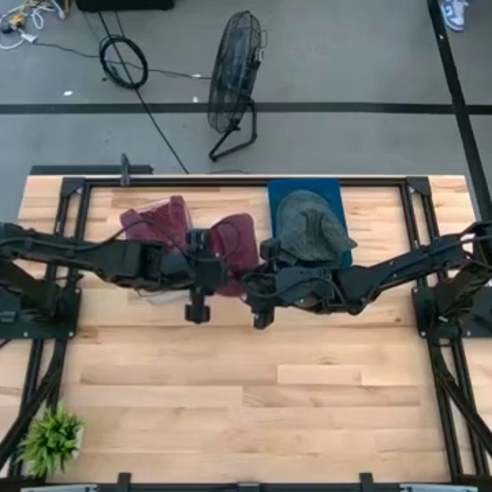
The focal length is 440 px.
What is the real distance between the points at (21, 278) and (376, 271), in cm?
65.0
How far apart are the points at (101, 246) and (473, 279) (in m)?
0.645
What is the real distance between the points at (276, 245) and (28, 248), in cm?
42.6
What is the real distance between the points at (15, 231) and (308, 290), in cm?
46.8
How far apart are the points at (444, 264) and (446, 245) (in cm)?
3.0
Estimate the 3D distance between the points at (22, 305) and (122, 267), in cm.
32.6
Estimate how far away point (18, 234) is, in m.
0.661
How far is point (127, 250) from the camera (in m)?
0.713
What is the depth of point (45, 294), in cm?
89.5
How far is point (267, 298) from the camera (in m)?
0.802
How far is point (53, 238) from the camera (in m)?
0.680
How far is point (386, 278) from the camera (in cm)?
73.2
